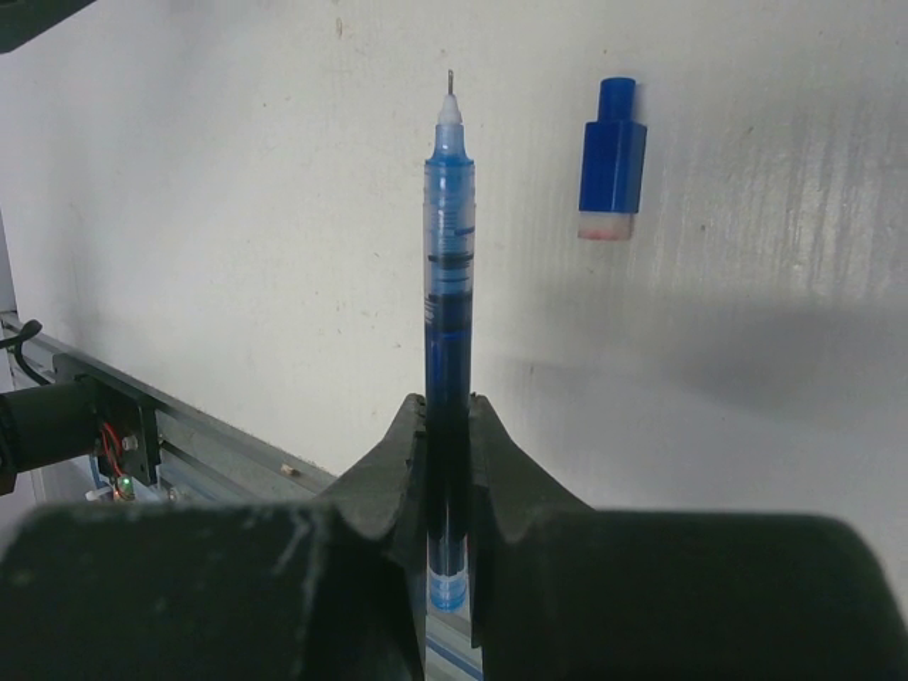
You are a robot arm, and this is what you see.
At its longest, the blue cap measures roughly 3cm.
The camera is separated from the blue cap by 14cm.
